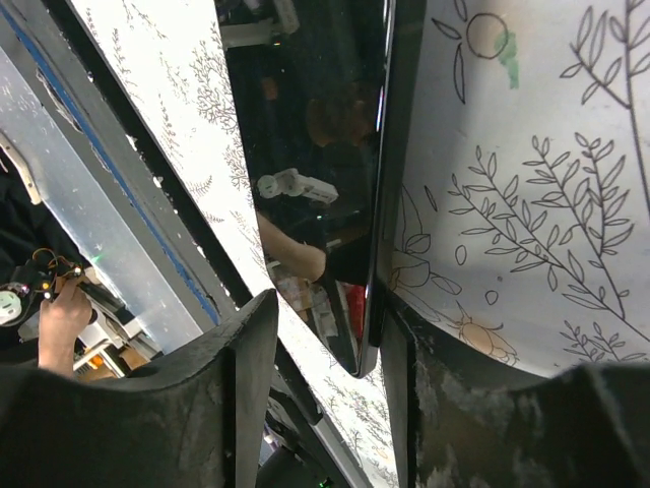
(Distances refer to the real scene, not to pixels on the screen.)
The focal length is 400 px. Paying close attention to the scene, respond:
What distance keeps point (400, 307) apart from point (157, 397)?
0.268 feet

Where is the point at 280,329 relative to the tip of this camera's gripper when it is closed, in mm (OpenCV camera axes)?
(-28, 32, 100)

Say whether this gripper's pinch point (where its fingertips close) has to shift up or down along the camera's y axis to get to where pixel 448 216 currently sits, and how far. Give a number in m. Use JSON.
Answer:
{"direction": "up", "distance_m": 0.028}

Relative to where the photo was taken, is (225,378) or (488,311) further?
(488,311)

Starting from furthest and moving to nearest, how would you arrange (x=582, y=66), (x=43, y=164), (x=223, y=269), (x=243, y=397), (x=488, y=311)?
(x=43, y=164) → (x=223, y=269) → (x=488, y=311) → (x=243, y=397) → (x=582, y=66)

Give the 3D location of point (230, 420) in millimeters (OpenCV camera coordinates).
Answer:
(-21, 37, 85)

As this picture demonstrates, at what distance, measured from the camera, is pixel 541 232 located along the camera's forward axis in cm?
9.2

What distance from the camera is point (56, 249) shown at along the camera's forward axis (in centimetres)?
90.4

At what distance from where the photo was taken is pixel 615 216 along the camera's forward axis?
0.260 ft

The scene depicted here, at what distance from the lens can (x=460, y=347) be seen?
0.09 metres

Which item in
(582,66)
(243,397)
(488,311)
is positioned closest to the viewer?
(582,66)

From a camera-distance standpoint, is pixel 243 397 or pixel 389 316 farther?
pixel 389 316

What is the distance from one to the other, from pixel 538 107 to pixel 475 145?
1.6 centimetres

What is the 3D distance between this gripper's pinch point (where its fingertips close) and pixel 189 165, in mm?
103

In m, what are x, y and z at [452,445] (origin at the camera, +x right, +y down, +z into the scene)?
(0.019, 0.031, 0.062)

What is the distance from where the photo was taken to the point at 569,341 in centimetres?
10.5

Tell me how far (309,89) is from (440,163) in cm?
3.7

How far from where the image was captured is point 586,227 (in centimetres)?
8.5

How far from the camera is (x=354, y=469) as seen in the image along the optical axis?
13.30 inches

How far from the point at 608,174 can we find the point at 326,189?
0.218 feet

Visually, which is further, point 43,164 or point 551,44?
point 43,164

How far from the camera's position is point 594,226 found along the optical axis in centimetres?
8.3

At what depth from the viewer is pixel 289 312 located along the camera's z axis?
0.22 meters

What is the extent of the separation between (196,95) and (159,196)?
114 mm

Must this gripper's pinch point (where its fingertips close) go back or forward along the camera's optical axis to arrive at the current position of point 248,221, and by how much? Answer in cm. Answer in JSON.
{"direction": "forward", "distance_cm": 4.1}

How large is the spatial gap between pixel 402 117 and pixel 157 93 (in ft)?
0.44

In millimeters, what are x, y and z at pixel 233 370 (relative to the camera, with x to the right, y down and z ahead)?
(-21, 27, 87)
